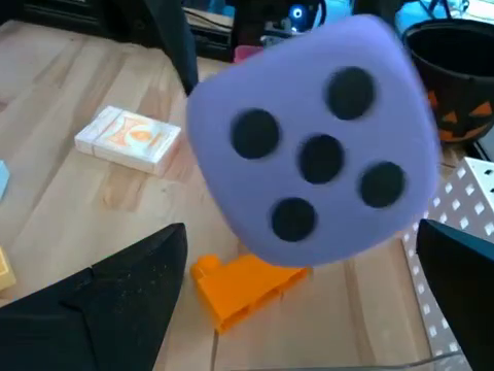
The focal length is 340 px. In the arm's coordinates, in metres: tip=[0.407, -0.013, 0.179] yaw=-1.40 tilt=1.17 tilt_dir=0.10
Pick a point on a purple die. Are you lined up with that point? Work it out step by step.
Purple die: at (311, 144)
Going straight down, the gripper lands at: (311, 241)
Gap right in the picture ~ -0.005 m
Gap up in the picture ~ 0.016 m
Picture right, in the arm's axes = (cos(yaw), sin(yaw)) = (cos(-1.40), sin(-1.40)) = (0.170, -0.985)
Picture up, in the arm's axes = (-sin(yaw), cos(yaw)) = (0.985, 0.170)
Move = gap right * picture right + gap up * picture up = -0.005 * (0.170, -0.985) + 0.016 * (0.985, 0.170) = (0.015, 0.008) m
New position = tip + move = (0.407, -0.013) + (0.015, 0.008) = (0.422, -0.005) m
Distance to move = sqrt(0.015**2 + 0.008**2) = 0.017 m
Lined up (within 0.02 m)? 0.017 < 0.02, so yes
